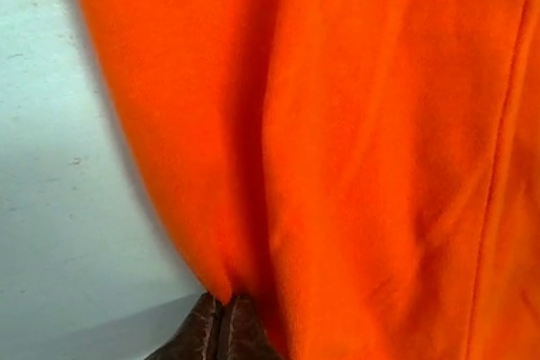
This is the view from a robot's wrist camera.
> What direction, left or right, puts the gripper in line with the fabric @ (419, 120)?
right
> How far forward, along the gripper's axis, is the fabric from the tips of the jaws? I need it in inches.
1.2 inches
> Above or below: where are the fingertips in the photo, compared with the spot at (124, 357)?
above
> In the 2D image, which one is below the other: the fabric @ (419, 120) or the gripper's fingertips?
the gripper's fingertips
